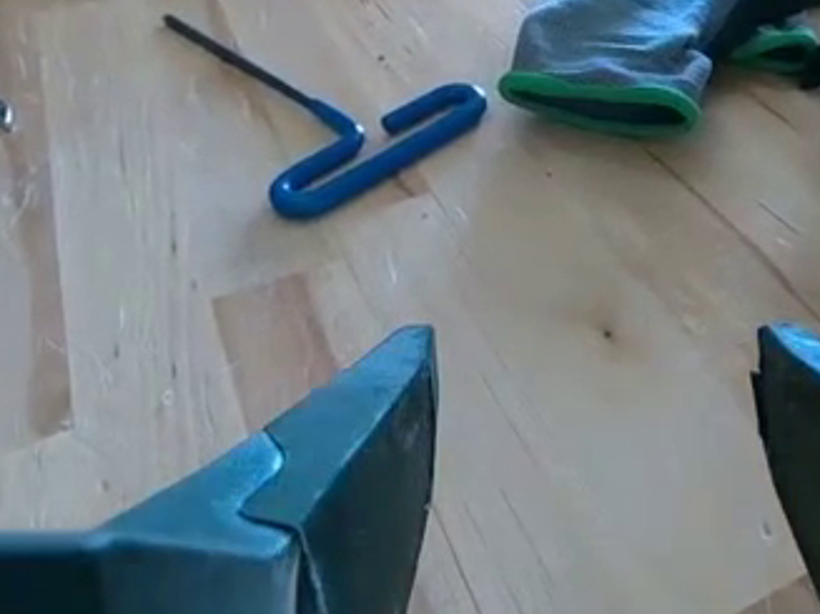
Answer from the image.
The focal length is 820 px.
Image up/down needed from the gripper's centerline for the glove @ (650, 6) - Up.
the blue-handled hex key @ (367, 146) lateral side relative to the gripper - Left.
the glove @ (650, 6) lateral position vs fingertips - Right 43 mm.
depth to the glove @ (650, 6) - 356 mm.
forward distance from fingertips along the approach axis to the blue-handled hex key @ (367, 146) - 225 mm.
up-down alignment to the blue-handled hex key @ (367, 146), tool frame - Down 33 mm.
